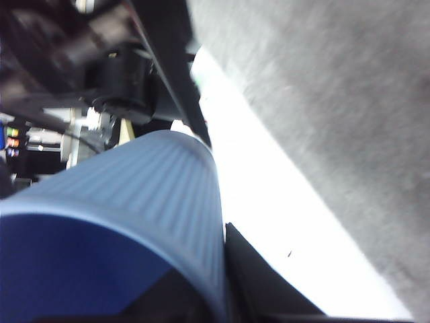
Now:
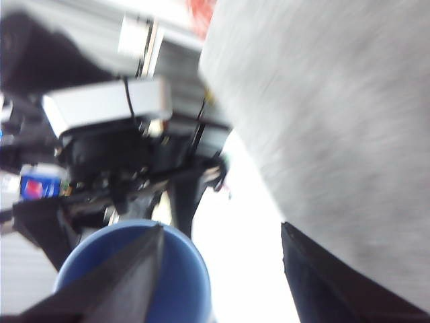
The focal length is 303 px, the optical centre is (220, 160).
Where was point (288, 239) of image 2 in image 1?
on the gripper
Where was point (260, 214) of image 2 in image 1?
[248, 147]
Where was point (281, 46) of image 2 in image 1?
out of view
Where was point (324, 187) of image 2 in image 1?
[344, 102]
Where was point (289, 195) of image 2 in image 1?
[289, 119]
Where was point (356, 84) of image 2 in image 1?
out of view
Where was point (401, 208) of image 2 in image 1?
out of view
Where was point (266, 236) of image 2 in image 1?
[259, 173]
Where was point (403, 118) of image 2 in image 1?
out of view
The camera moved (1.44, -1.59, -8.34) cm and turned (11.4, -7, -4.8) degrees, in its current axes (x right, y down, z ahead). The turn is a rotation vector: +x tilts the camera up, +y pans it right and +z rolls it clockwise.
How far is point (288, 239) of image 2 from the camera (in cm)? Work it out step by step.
In image 1: it moves with the camera, so can't triangulate
Depth by eye ≈ 10.9 cm
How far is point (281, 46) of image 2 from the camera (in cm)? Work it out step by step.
In image 1: out of view, so can't triangulate
Depth by eye ≈ 40.9 cm
